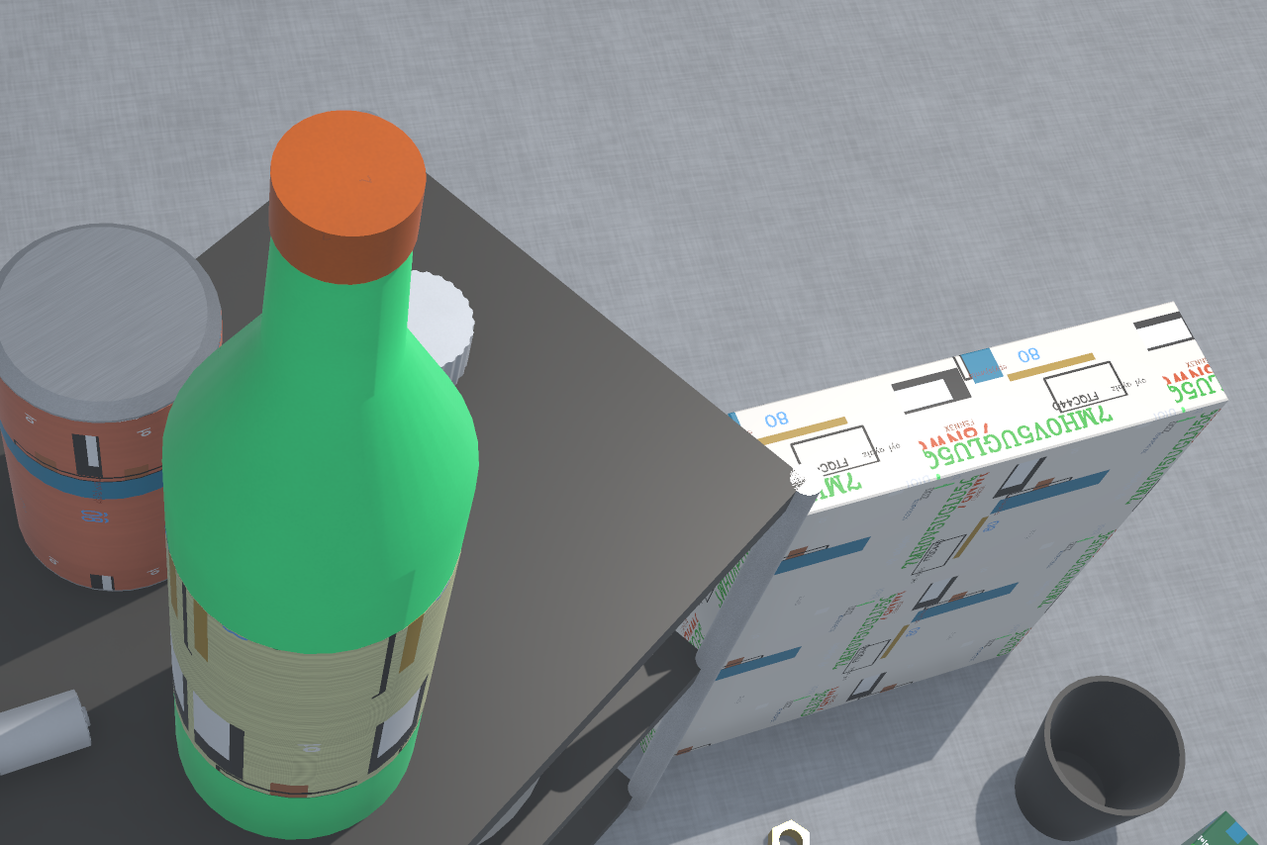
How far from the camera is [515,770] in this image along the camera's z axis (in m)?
0.66

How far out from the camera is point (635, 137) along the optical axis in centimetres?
124.0

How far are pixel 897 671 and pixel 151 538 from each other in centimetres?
52.2

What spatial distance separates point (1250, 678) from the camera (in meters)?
1.13

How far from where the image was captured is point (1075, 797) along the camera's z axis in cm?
99.7

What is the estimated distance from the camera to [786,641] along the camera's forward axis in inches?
37.23

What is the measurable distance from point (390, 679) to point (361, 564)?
0.08m

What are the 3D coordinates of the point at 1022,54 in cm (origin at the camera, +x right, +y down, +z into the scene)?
(25.3, -23.9, 132.8)

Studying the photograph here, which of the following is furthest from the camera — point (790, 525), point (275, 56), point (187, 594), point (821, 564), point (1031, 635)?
point (275, 56)

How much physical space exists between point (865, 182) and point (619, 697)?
1.627 feet

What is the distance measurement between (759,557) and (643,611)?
0.310ft

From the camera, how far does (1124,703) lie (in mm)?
1041

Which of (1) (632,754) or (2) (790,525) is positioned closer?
(2) (790,525)

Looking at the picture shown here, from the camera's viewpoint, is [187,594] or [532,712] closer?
[187,594]

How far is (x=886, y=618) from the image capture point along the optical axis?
0.97 meters

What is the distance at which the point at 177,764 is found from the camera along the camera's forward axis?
0.64m

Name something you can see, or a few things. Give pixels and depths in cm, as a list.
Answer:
- box (950, 510): 86.6 cm
- cup (1099, 759): 107.7 cm

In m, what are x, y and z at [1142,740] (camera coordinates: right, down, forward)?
(0.261, 0.163, 1.045)
